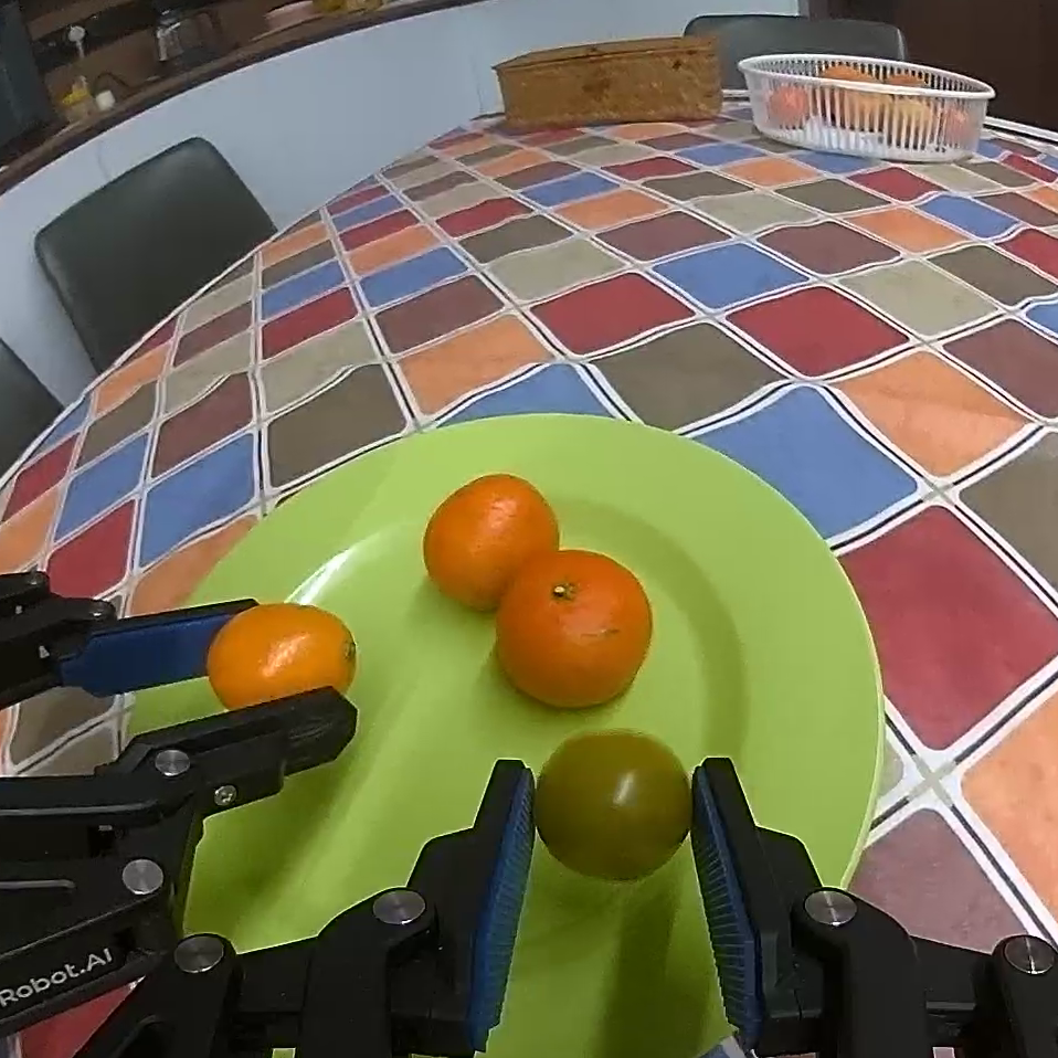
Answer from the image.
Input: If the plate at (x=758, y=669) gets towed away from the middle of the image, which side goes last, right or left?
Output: left
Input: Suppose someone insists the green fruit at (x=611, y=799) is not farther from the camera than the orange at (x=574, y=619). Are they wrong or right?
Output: right
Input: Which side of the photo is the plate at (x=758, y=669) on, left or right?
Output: right
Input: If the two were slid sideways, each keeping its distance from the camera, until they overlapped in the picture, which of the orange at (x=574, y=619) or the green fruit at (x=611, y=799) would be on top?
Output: the green fruit
